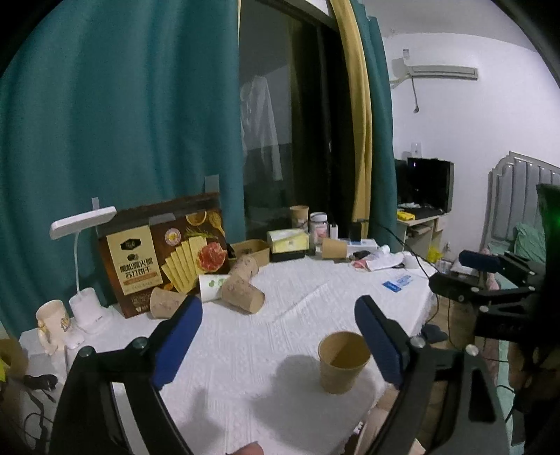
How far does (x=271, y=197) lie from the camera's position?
59.65 inches

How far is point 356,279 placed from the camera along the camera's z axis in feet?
1.86

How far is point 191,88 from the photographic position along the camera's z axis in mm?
478

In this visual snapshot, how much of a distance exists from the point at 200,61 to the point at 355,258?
792 millimetres

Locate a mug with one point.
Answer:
[52, 320]

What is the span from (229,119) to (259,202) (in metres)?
0.92

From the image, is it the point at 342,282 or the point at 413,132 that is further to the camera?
the point at 413,132

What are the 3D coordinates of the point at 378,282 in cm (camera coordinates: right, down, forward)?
(27.9, 12.4, 53.6)

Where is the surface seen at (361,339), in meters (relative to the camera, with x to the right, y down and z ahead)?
(0.120, 0.144, 0.264)

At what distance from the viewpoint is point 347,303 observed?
0.47 meters

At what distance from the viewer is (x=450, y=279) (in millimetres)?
133

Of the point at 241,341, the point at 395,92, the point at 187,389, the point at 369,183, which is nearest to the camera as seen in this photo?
the point at 187,389

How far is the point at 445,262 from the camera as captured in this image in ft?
5.54

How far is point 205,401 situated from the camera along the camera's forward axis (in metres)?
0.24

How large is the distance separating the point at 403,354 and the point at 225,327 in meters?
0.42

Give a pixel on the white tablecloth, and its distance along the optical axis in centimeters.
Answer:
(280, 315), 45.4 centimeters

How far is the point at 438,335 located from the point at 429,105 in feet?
6.76

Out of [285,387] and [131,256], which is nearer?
[285,387]

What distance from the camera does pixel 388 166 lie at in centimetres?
104.7
